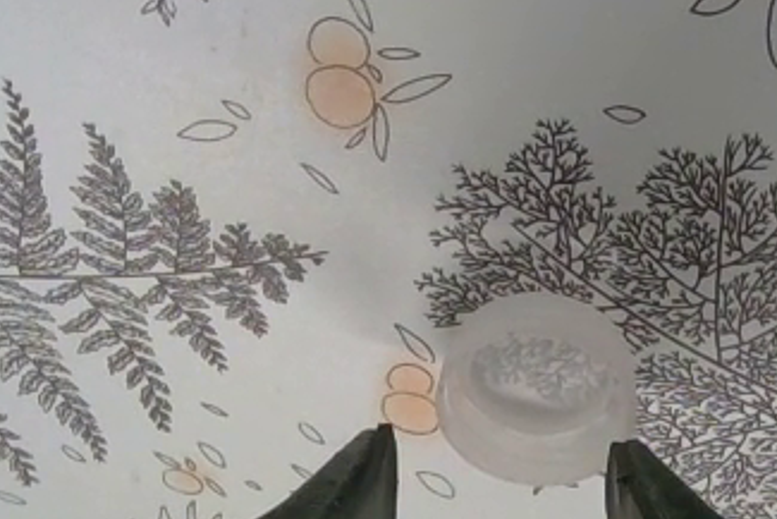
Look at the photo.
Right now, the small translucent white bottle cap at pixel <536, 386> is 18 millimetres from the gripper tips.
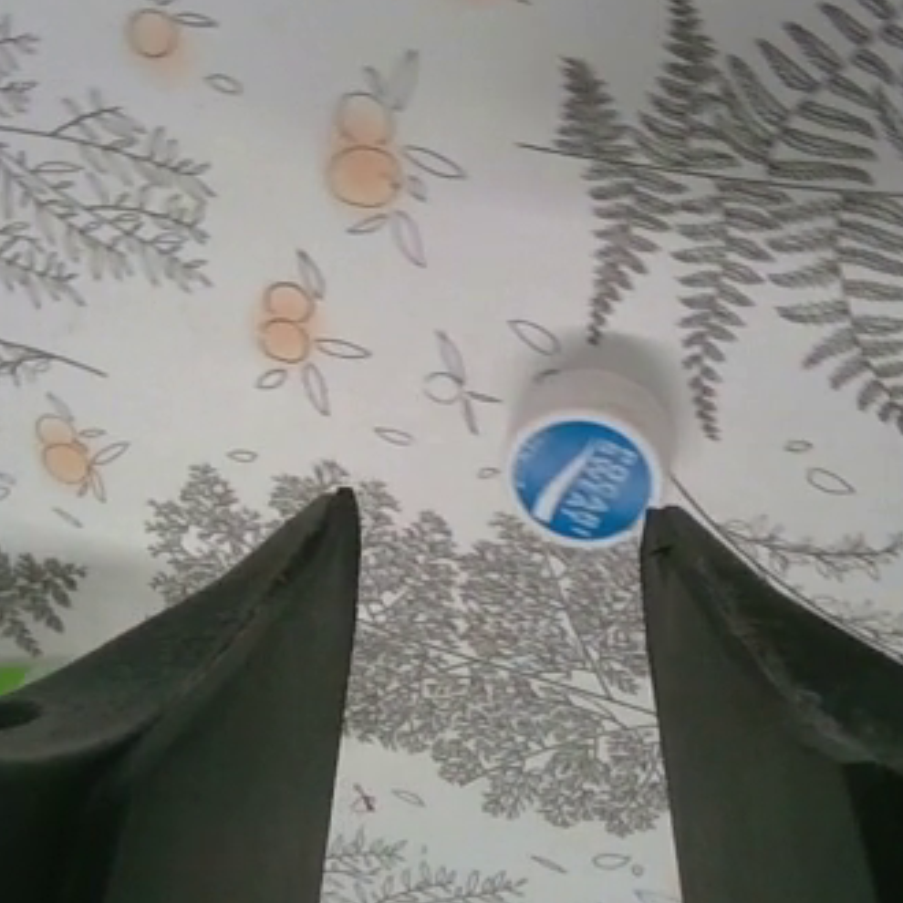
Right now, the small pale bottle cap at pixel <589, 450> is 40 millimetres from the gripper tips.
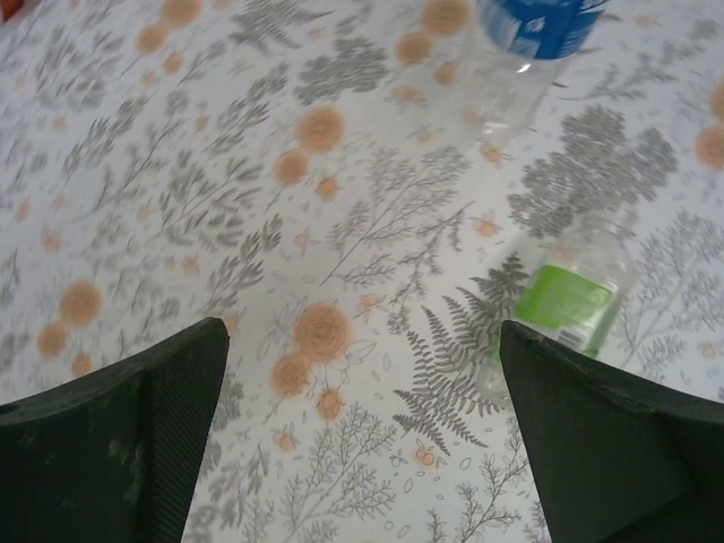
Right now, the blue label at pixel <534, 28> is 184 millimetres from the gripper tips.
